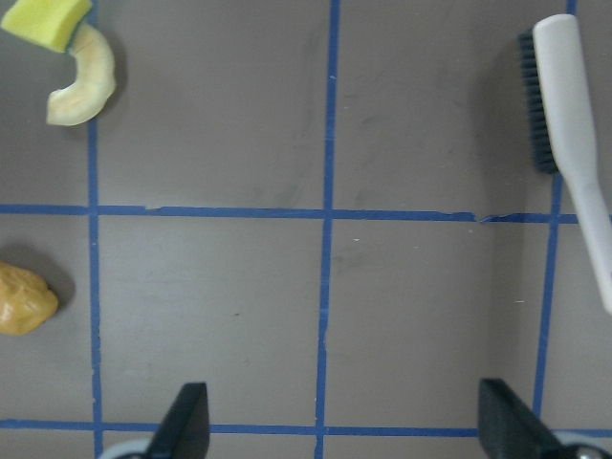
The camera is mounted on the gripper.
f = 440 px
Prompt: The handle located at x=594, y=219: how do the jaws need to move on all three axes to get there?
Response: The handle located at x=594, y=219 is 24.1 centimetres to the right, 4.6 centimetres up and 23.5 centimetres forward.

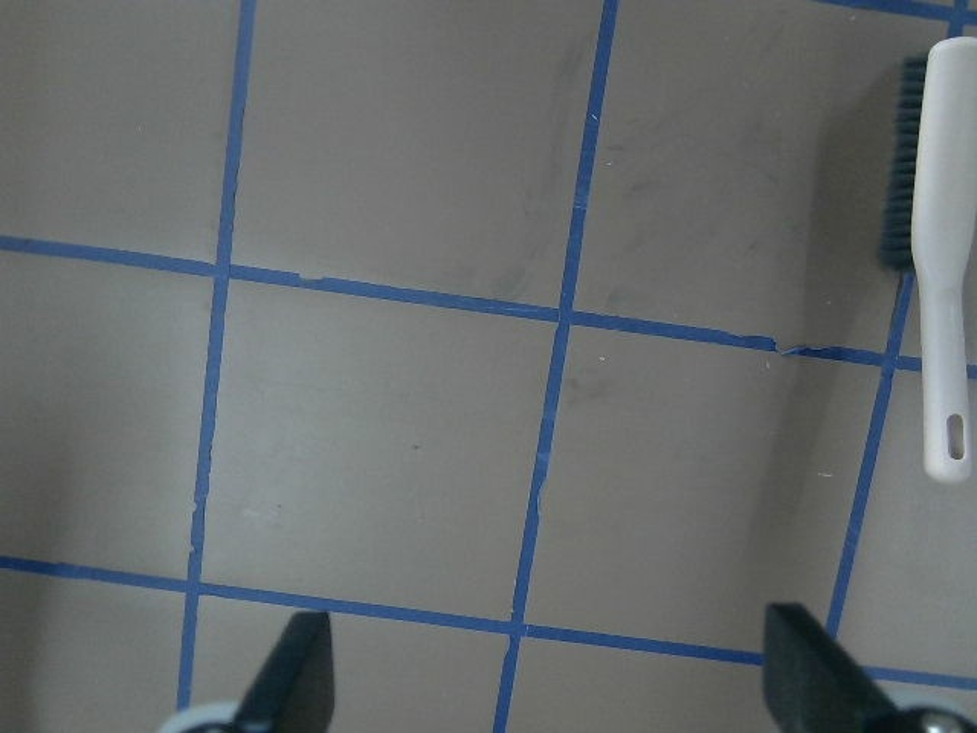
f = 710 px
Prompt: The handle located at x=944, y=358: how do the jaws need to move on all three axes to get there?
Response: The handle located at x=944, y=358 is 26.8 centimetres to the right, 3.7 centimetres up and 28.1 centimetres forward.

